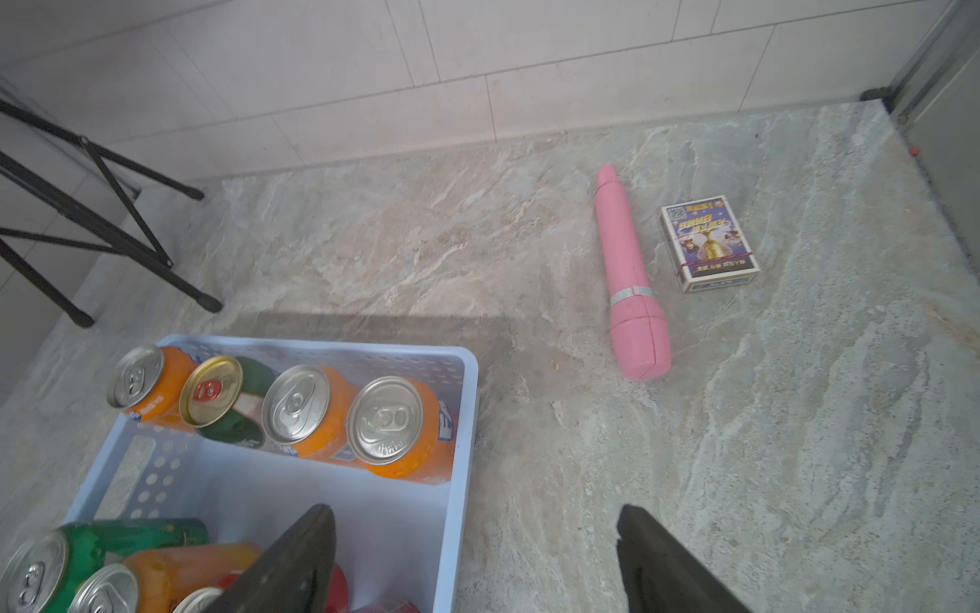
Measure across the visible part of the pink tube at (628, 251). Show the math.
Physical size ≈ 20.6 cm
Endpoints: (619, 178), (645, 380)
Size in pixels = sqrt((645 - 619)^2 + (380 - 178)^2) = 204 px
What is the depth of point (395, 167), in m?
0.523
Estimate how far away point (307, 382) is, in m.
0.254
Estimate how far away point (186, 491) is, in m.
0.364
